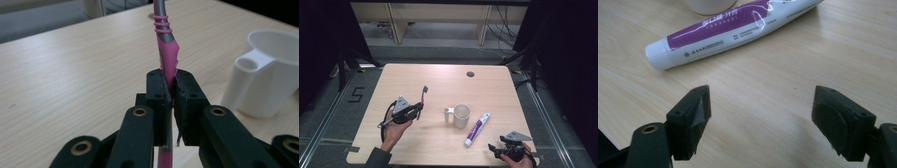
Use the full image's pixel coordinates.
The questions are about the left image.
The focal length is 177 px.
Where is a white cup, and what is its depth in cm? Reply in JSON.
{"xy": [272, 78], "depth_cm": 19.2}
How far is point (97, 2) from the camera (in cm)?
163.0
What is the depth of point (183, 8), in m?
0.543
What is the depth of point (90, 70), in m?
0.307
